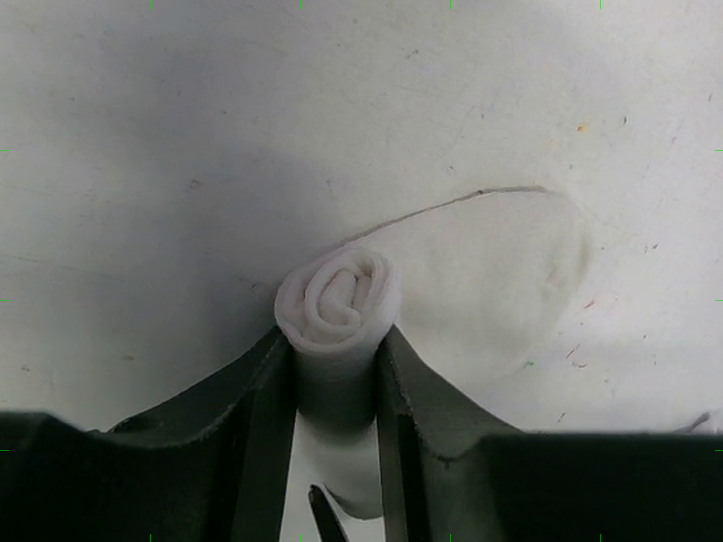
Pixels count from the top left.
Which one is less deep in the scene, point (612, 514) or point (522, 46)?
point (612, 514)
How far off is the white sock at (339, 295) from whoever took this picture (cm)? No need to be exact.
14
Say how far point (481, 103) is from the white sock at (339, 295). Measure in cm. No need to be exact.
7
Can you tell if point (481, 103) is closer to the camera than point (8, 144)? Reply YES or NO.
NO
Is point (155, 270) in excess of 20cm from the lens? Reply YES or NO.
NO
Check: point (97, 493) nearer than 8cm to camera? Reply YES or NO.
YES
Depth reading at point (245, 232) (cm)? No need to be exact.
13
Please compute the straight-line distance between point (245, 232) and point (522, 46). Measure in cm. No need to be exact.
9
